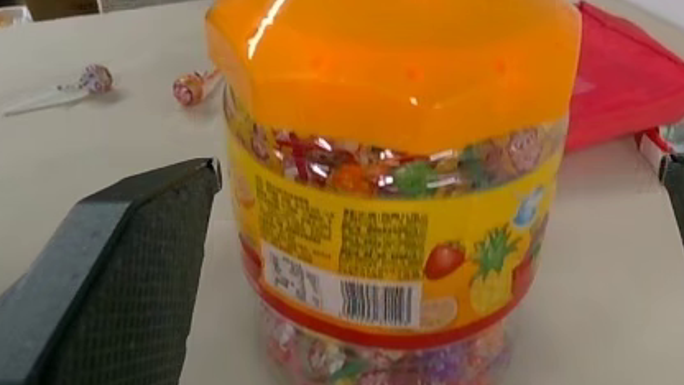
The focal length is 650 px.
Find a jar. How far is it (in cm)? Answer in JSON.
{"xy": [392, 176], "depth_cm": 21.8}
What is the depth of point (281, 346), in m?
0.31
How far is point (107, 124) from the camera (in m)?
0.52
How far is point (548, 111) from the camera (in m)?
0.23
